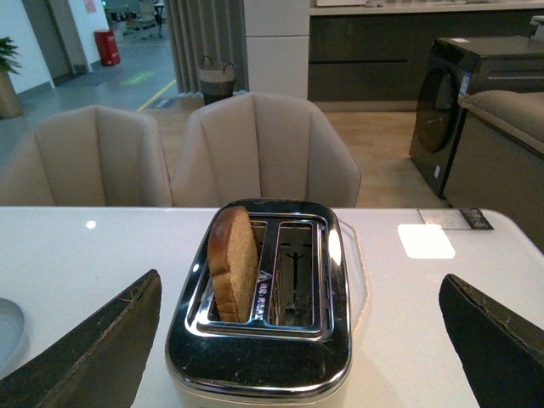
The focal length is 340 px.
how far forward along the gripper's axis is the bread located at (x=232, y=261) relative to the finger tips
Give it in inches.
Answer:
6.2 inches
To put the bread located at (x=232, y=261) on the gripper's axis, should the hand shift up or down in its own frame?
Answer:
Down
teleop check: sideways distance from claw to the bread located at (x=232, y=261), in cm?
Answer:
Left by 4.3 centimetres
